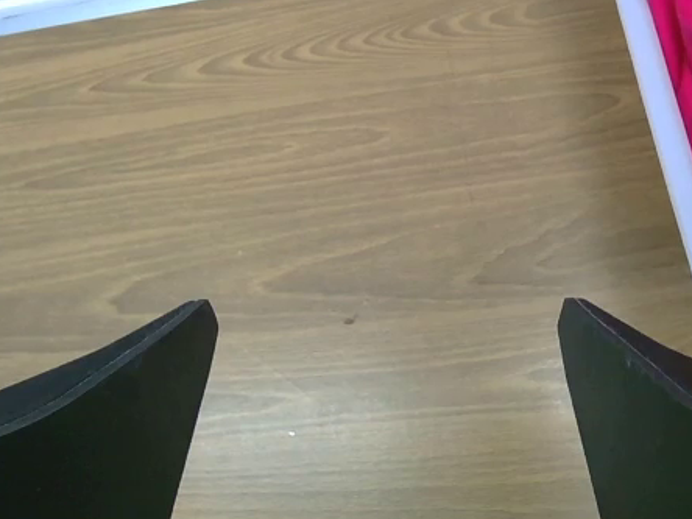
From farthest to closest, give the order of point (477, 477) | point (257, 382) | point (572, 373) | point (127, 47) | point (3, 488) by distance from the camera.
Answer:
point (127, 47), point (257, 382), point (477, 477), point (572, 373), point (3, 488)

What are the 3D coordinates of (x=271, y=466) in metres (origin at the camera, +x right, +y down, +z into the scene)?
(-0.042, 0.121, 0.368)

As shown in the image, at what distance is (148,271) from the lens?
1.399 feet

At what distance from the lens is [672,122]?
249mm

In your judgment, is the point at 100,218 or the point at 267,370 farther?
the point at 100,218

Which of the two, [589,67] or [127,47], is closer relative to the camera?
[589,67]

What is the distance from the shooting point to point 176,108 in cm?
45.8

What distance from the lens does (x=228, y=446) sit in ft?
1.241

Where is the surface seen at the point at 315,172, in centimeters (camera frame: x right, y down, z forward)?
(-2.0, -5.8, 41.1)

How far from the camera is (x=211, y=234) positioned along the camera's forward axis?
42.1cm

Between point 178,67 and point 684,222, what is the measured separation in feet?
1.225

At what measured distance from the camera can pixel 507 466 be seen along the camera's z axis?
330 millimetres

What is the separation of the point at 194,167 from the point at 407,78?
0.530 ft

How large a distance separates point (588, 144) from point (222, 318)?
0.839 ft

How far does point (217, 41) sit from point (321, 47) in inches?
3.33

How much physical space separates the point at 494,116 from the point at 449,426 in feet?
0.640

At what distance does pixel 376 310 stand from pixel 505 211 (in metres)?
0.100

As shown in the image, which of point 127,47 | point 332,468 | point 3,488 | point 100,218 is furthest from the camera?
point 127,47

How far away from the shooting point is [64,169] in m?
0.470

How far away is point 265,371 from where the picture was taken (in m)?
0.384

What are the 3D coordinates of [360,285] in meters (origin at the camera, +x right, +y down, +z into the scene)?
(0.010, 0.016, 0.381)

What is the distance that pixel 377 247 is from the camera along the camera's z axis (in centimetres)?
38.5

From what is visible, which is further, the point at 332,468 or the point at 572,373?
the point at 332,468
